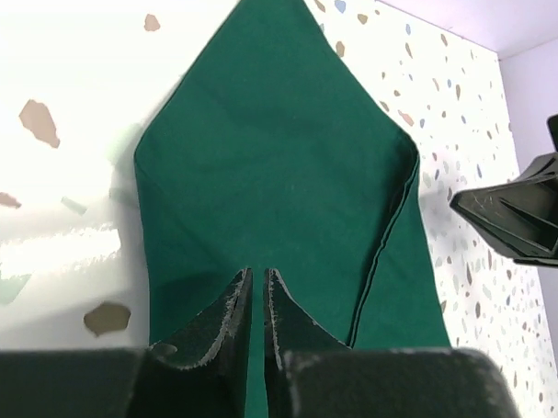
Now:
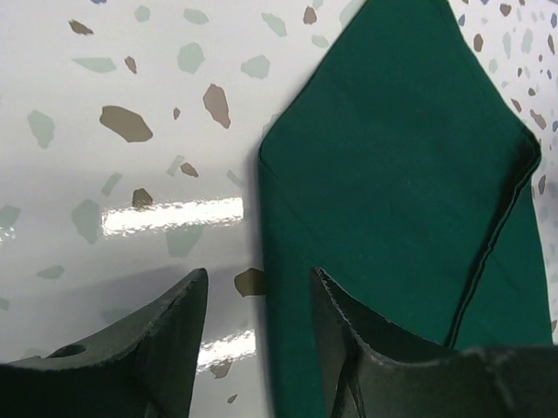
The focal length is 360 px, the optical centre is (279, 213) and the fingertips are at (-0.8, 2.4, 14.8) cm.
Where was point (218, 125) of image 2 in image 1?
[43, 145]
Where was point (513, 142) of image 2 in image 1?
[391, 143]
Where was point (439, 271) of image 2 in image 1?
[333, 272]
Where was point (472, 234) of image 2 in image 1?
[362, 233]
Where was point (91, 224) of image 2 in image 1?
out of view
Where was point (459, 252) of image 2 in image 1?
[351, 251]
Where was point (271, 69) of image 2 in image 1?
[109, 81]
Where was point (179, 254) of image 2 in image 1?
[2, 301]
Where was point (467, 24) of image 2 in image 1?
[327, 31]
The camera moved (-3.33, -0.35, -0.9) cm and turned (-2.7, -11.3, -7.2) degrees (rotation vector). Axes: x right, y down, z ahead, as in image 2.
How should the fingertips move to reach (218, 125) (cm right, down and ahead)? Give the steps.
Match in image 1: (43, 145)
Lens distortion: small
With the camera's turn undone = (43, 145) rotated by (2.7, 11.3, 7.2) degrees = (142, 112)
Parallax in x = 142 - 218 = -76 px
Pixels from centre = 142 - 279 = -137 px
Depth = (focal length · move right - pixels from centre · move ahead) / parallax = (360 · (-3.33) - (-137) · (-0.9)) / (-76) = (-1198.8 - 123.3) / (-76) = -1322.1 / (-76) = 17.4 cm
Right of the camera = (x - centre x) · depth / focal length = (218 - 279) · 17.4 / 360 = -2.9 cm
Down from the camera = (y - centre y) · depth / focal length = (125 - 213) · 17.4 / 360 = -4.3 cm
From the fingertips = (right, down, depth) - fingertips = (-2.9, -4.3, 17.4) - (-0.8, 2.4, 14.8) = (-2.1, -6.7, 2.6) cm
Is that point where the fingertips would close? no
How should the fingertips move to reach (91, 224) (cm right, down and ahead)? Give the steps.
Match in image 1: out of view, so can't triangulate
Depth by eye ≈ 14.1 cm
Right of the camera = (x - centre x) · depth / focal length = (91 - 279) · 14.1 / 360 = -7.4 cm
Down from the camera = (y - centre y) · depth / focal length = (224 - 213) · 14.1 / 360 = 0.4 cm
From the fingertips = (right, down, depth) - fingertips = (-7.4, 0.4, 14.1) - (-0.8, 2.4, 14.8) = (-6.6, -2.0, -0.7) cm
Is that point where the fingertips would close? no
